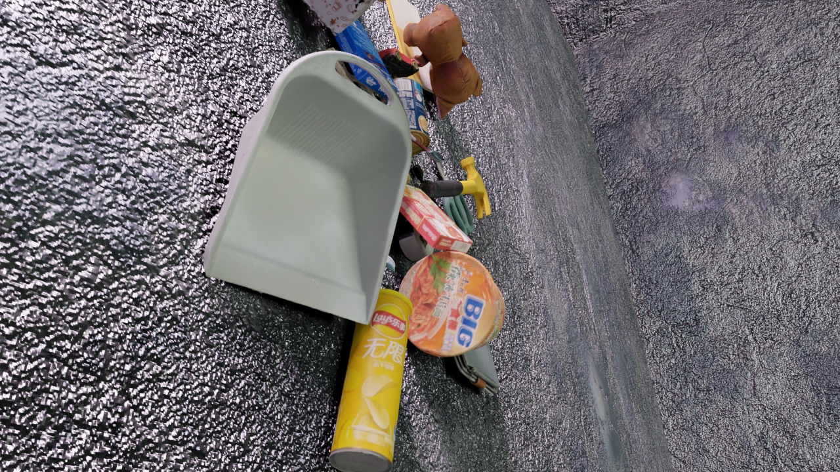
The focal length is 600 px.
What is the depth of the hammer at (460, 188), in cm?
112.5
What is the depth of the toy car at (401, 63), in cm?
108.4
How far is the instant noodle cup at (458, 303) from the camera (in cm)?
89.5
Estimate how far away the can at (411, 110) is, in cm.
100.8
